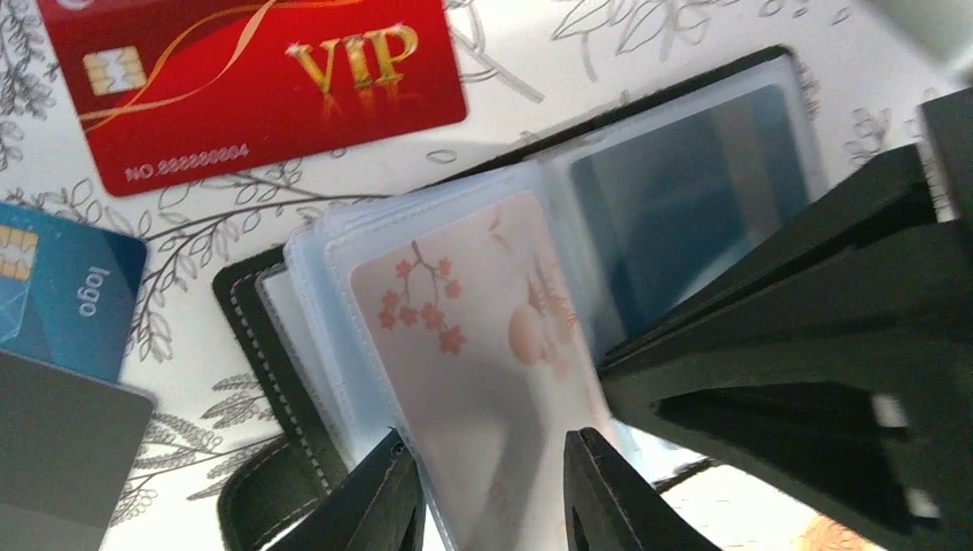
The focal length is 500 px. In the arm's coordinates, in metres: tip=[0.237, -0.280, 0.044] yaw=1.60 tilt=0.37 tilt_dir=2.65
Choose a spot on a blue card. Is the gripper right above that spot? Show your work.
Blue card: at (72, 264)
Going straight down, the gripper lands at: (495, 445)
Gap right in the picture ~ -0.091 m
Gap up in the picture ~ 0.036 m
Picture right, in the arm's axes = (cos(yaw), sin(yaw)) = (cos(1.60), sin(1.60)) = (-0.029, 1.000)
Picture up, in the arm's axes = (-sin(yaw), cos(yaw)) = (-1.000, -0.029)
Move = gap right * picture right + gap up * picture up = -0.091 * (-0.029, 1.000) + 0.036 * (-1.000, -0.029) = (-0.033, -0.092) m
Goal = tip + move = (0.237, -0.280) + (-0.033, -0.092) = (0.204, -0.372) m
Distance to move = sqrt((-0.033)**2 + (-0.092)**2) = 0.098 m
Lined up (within 0.02 m)? 0.098 >= 0.02, so no
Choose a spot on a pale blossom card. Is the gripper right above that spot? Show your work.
Pale blossom card: at (460, 295)
Going straight down, the gripper lands at: (495, 445)
Gap right in the picture ~ -0.005 m
Gap up in the picture ~ 0.030 m
Picture right, in the arm's axes = (cos(yaw), sin(yaw)) = (cos(1.60), sin(1.60)) = (-0.029, 1.000)
Picture up, in the arm's axes = (-sin(yaw), cos(yaw)) = (-1.000, -0.029)
Move = gap right * picture right + gap up * picture up = -0.005 * (-0.029, 1.000) + 0.030 * (-1.000, -0.029) = (-0.030, -0.006) m
Goal = tip + move = (0.237, -0.280) + (-0.030, -0.006) = (0.207, -0.286) m
Distance to move = sqrt((-0.030)**2 + (-0.006)**2) = 0.031 m
Lined up (within 0.02 m)? 0.031 >= 0.02, so no
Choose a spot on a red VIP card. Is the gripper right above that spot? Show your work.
Red VIP card: at (220, 86)
Going straight down, the gripper lands at: (495, 445)
Gap right in the picture ~ -0.056 m
Gap up in the picture ~ 0.076 m
Picture right, in the arm's axes = (cos(yaw), sin(yaw)) = (cos(1.60), sin(1.60)) = (-0.029, 1.000)
Picture up, in the arm's axes = (-sin(yaw), cos(yaw)) = (-1.000, -0.029)
Move = gap right * picture right + gap up * picture up = -0.056 * (-0.029, 1.000) + 0.076 * (-1.000, -0.029) = (-0.074, -0.058) m
Goal = tip + move = (0.237, -0.280) + (-0.074, -0.058) = (0.163, -0.338) m
Distance to move = sqrt((-0.074)**2 + (-0.058)**2) = 0.094 m
Lined up (within 0.02 m)? 0.094 >= 0.02, so no
